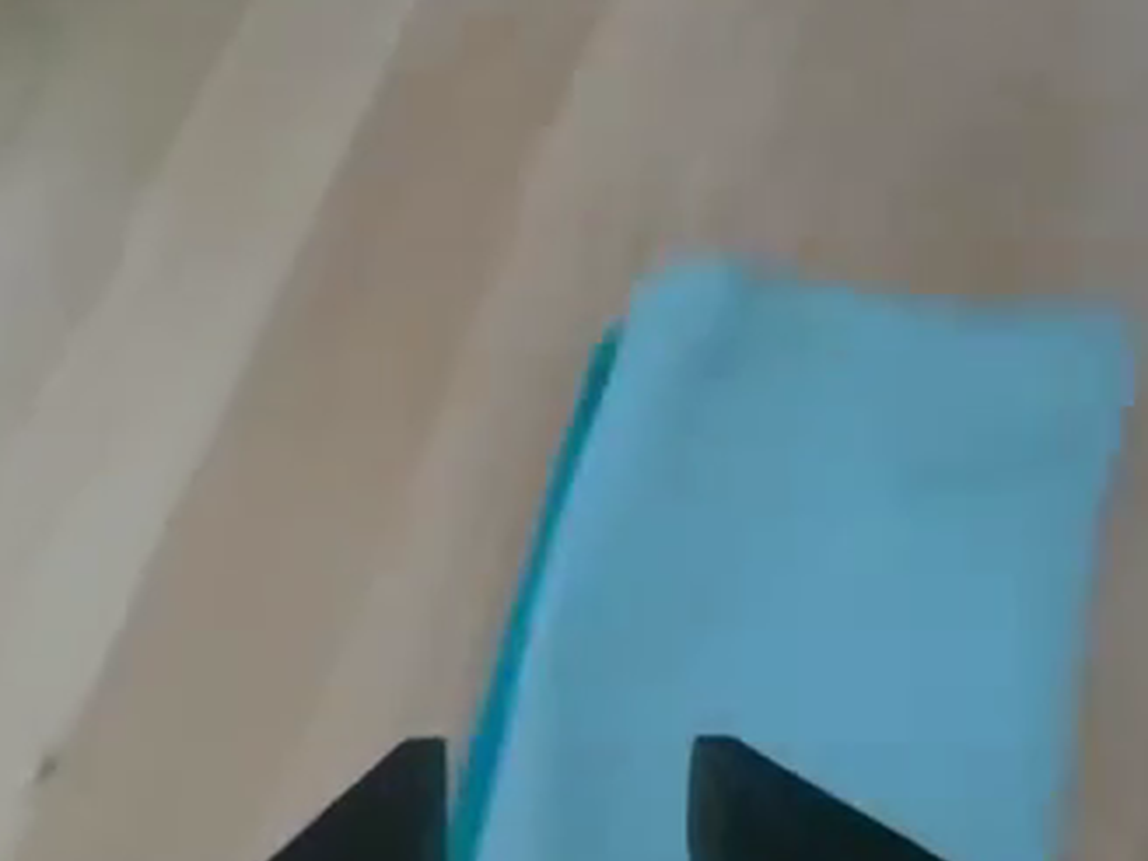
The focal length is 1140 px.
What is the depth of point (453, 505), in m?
0.22
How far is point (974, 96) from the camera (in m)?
0.23
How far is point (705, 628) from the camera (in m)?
0.20
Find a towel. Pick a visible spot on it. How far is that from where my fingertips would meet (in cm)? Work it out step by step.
Where the fingertips would meet: at (576, 797), depth ≈ 11.0 cm
Towel: at (848, 589), depth ≈ 19.7 cm
Forward = object depth − fingertip depth = 19.7 − 11.0 = 8.7 cm
Right of the fingertips ≈ 5.6 cm
Down from the fingertips ≈ -2.1 cm
Distance = √(forward² + right² + down²) = √(8.7² + 5.6² + (-2.1)²) = 10.6 cm
